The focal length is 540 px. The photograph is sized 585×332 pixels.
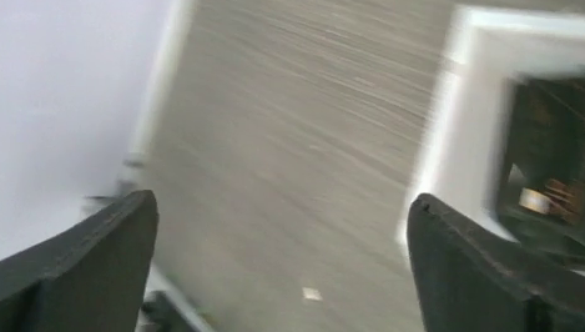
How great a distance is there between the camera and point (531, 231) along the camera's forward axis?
0.33 m

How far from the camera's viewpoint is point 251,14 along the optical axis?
548 mm

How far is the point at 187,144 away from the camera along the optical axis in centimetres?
61.1

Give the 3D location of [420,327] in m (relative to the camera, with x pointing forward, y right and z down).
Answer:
(0.395, 0.093, 0.116)

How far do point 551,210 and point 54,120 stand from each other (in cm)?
59.1

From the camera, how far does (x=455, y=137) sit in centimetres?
31.2

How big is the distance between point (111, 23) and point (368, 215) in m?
0.44

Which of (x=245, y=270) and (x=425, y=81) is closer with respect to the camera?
(x=425, y=81)

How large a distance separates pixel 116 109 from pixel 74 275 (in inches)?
26.70

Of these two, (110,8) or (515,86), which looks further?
(110,8)

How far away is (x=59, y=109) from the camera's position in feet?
2.24

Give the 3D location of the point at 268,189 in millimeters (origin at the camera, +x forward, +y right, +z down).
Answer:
(514, -22, 21)

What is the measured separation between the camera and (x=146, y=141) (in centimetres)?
67.3

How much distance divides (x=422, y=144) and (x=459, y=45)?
0.11 metres

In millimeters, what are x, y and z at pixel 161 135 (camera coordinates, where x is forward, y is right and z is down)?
(649, -158, -37)

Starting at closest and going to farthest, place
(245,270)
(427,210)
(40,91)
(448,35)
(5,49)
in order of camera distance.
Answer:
(427,210)
(448,35)
(245,270)
(5,49)
(40,91)

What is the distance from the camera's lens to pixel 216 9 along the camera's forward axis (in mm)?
591

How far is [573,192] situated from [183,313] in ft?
1.36

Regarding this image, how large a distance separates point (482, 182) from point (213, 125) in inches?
12.43

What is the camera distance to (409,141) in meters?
0.41

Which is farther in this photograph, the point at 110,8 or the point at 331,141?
the point at 110,8

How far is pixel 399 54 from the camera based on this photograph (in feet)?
1.38

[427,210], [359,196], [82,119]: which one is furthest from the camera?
[82,119]
